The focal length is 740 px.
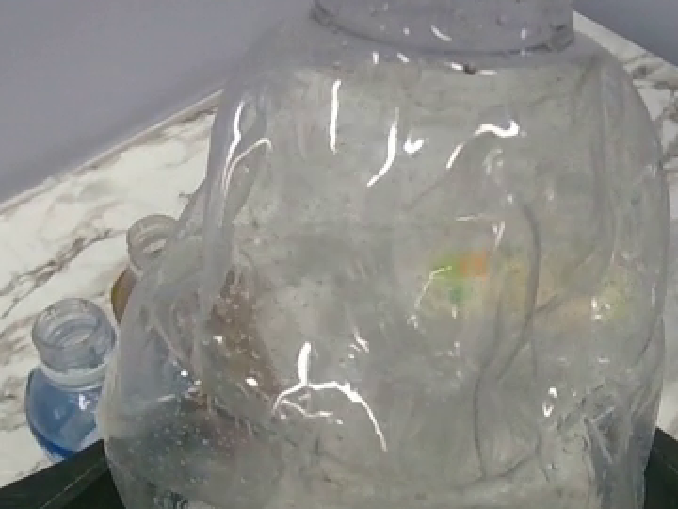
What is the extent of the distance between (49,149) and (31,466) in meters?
0.280

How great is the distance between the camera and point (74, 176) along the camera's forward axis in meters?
0.655

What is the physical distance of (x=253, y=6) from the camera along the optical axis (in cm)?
71.3

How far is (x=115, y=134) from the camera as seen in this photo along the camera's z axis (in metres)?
0.684

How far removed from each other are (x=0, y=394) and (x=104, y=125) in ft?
0.846

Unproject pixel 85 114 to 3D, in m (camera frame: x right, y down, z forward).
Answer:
(-0.208, -0.115, 0.655)

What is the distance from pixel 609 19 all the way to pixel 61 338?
2.385ft

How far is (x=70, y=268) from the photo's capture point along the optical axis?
1.926 feet

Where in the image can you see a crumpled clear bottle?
[385,413]

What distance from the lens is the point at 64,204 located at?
63.3 cm

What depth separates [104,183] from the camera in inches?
25.45

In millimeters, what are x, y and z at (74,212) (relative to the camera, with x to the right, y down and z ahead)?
(-210, -32, 626)

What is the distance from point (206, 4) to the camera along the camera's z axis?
2.220ft

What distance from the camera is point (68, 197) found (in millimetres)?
638

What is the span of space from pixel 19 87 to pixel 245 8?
0.695 feet
